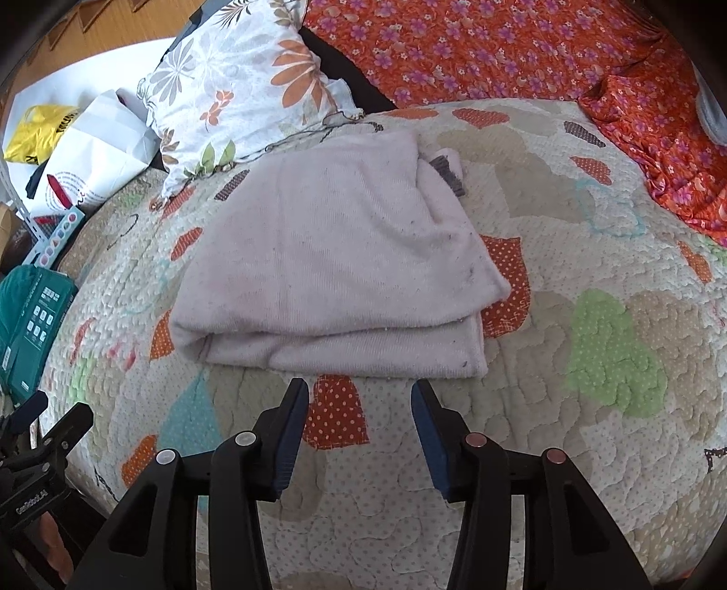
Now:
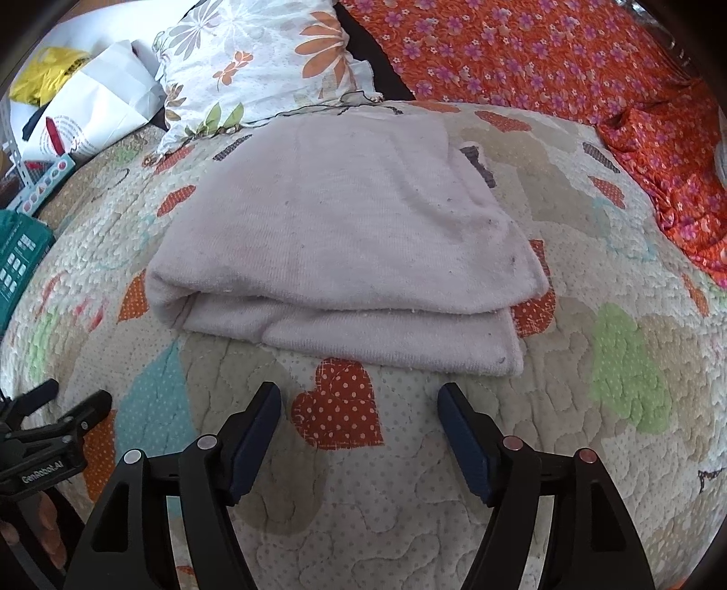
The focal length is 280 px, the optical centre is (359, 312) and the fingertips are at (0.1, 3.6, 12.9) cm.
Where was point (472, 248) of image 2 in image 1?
[435, 264]
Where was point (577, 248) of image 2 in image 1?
[556, 238]
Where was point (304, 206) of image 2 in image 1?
[289, 249]
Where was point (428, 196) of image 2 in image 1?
[393, 222]
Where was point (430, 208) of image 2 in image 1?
[396, 232]
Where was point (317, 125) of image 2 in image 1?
[295, 166]
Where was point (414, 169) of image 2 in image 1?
[380, 197]
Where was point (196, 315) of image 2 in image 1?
[215, 350]
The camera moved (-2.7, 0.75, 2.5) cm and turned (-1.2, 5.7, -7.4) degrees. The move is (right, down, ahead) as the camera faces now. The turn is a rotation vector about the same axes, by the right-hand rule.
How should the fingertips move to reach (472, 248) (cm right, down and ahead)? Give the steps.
In image 1: (435, 264)
Lens distortion: too large to triangulate
Depth by eye ≈ 13.5 cm
Right of the camera ≈ 5.9 cm
Down from the camera ≈ -3.3 cm
From the fingertips = (right, down, depth) - fingertips = (5.9, -3.3, 13.5) - (0.1, 3.6, 12.9) = (5.8, -6.9, 0.6) cm
Between the fingers? no
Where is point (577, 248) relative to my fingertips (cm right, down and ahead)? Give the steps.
In image 1: (556, 238)
Lens distortion: too large to triangulate
Depth by eye ≈ 17.2 cm
Right of the camera ≈ 17.8 cm
Down from the camera ≈ -5.2 cm
From the fingertips = (right, down, depth) - fingertips = (17.8, -5.2, 17.2) - (0.1, 3.6, 12.9) = (17.7, -8.8, 4.3) cm
Between the fingers? no
